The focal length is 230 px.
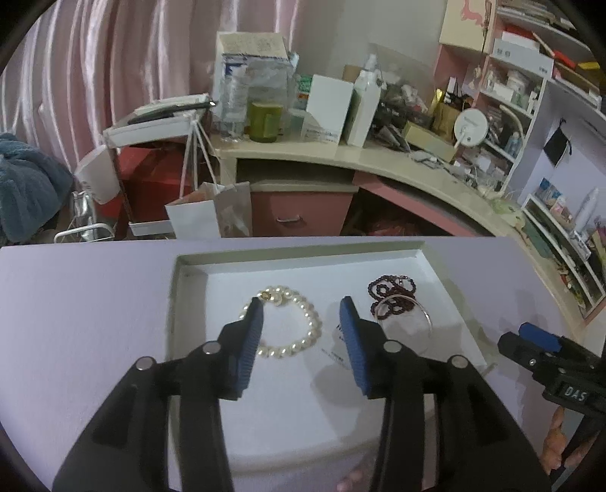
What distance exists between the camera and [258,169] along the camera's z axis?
1.896ft

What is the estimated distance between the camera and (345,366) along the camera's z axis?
0.18 m

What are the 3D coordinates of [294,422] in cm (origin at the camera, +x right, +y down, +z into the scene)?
(-0.6, 13.3, 13.9)

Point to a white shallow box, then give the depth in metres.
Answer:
(189,273), 0.210 metres

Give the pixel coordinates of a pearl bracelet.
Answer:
(303, 341)

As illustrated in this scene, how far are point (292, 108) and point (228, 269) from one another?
0.50m

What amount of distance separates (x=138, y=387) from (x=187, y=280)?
0.537 feet

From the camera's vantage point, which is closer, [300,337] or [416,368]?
[416,368]

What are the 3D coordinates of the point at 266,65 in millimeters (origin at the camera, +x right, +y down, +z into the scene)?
(-88, -445, 436)

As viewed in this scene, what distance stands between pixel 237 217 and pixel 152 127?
0.991 feet

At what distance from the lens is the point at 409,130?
0.70 meters

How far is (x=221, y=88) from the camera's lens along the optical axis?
0.44 m

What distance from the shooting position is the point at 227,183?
1.658 feet

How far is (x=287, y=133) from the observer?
0.57 metres

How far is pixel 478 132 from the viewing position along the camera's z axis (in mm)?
612

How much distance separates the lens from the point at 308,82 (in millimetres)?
512

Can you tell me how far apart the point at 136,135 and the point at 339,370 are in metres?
0.52

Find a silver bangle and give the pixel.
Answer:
[426, 314]

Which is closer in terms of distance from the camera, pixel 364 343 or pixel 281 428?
pixel 364 343

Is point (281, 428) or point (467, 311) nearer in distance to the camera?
point (281, 428)
